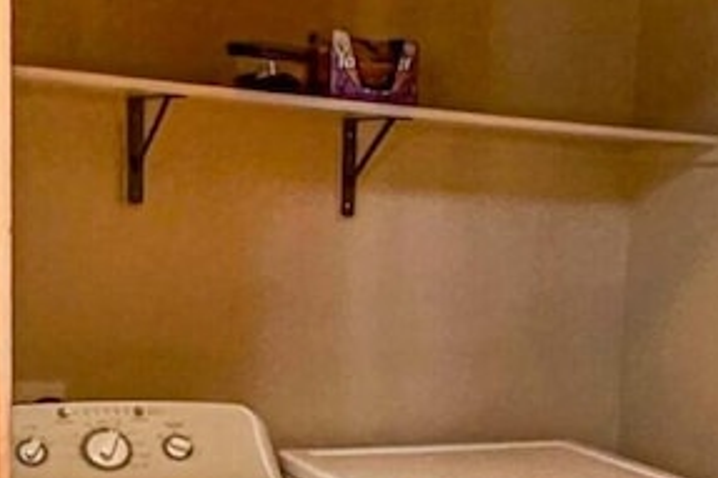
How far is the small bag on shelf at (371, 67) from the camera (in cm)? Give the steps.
Edge pixels: (311, 58), (419, 72)
Real span ≈ 20.8 cm
Span in the image = √((419 − 311)² + (72 − 58)²) = 109 px
Focal length ≈ 1390 px
Distance from the camera = focal length × real span ÷ span in the image = 1390 × 20.8 ÷ 109 = 265.2 cm
